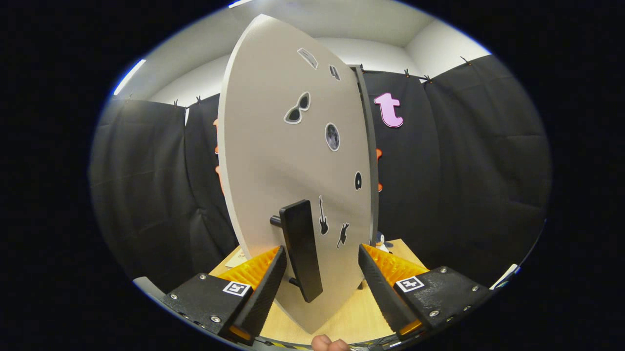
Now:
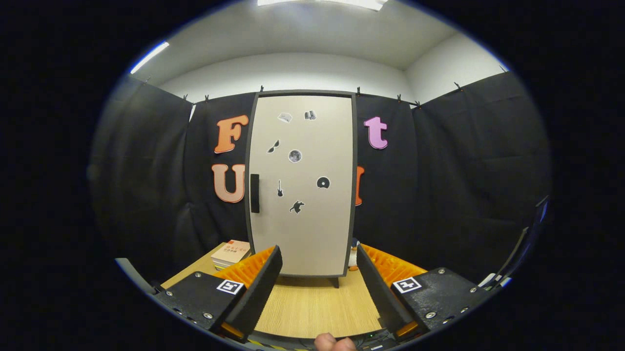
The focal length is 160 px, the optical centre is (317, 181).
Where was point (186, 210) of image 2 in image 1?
[197, 220]
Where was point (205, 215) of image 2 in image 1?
[219, 222]
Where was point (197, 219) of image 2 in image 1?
[211, 227]
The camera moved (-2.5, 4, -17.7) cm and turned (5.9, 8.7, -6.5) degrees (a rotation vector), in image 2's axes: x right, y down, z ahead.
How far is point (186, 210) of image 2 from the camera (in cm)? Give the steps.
Same point in image 1: (197, 220)
Lens distortion: too large to triangulate
Estimated depth ≈ 87.2 cm
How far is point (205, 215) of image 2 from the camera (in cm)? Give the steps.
Same point in image 1: (219, 222)
Lens distortion: too large to triangulate
Estimated depth ≈ 97.2 cm
